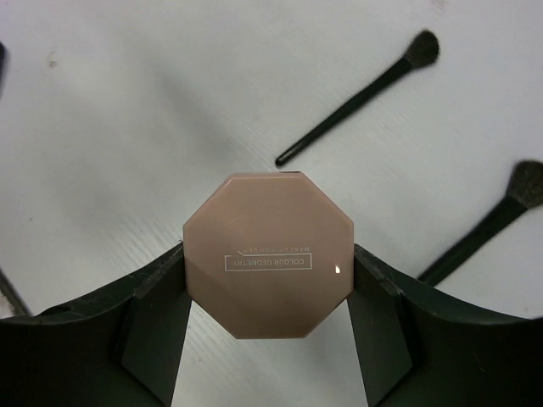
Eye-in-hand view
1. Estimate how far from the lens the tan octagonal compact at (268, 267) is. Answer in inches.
4.8
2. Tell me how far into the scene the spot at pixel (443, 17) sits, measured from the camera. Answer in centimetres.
29.3
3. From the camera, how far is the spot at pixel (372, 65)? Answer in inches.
11.3
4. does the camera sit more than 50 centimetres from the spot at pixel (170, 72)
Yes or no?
No
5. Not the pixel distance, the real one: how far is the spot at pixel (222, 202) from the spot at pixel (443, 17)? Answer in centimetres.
29.3
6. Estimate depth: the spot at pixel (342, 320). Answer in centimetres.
24.8
